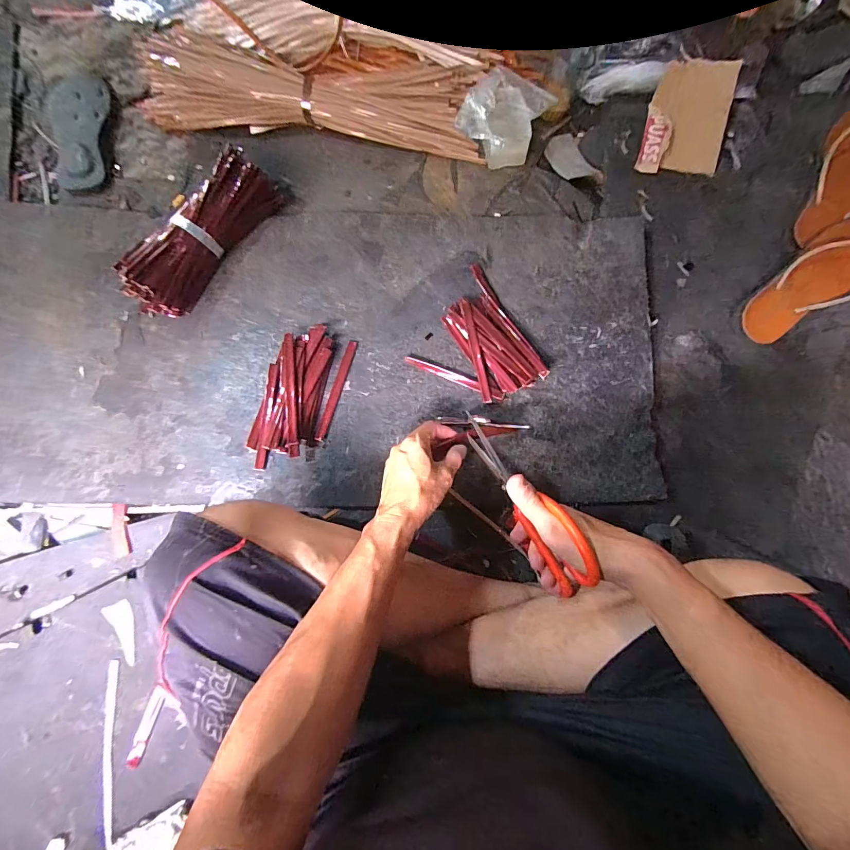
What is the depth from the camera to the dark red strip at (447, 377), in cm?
55.5
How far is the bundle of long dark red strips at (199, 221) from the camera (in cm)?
55.8
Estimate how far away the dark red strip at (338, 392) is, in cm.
55.2
